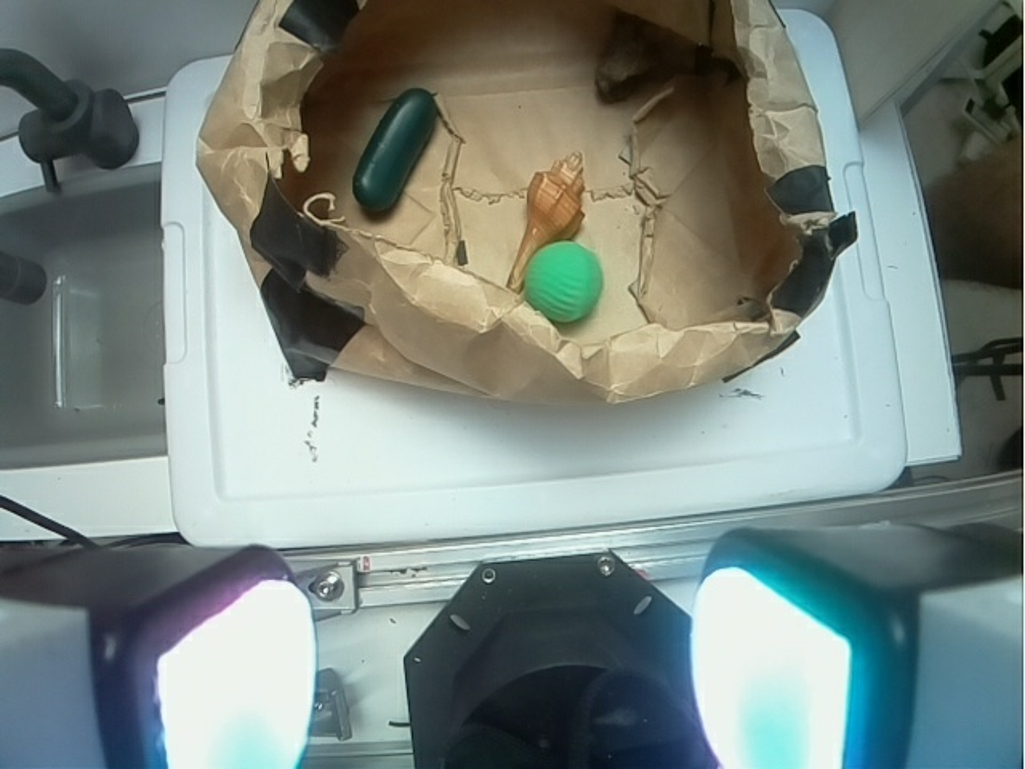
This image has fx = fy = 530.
**What is the real-world size of the pickle @ column 396, row 148 at its longest?
A) 3.8 centimetres
B) 7.3 centimetres**
B

**Confirm or deny: the pickle @ column 396, row 148 is wider than 6 centimetres.
A) No
B) Yes**
A

**How far off is the pickle @ column 396, row 148 from whoever took this picture?
A) 27.3 centimetres
B) 113.2 centimetres
C) 230.6 centimetres
D) 55.6 centimetres**
A

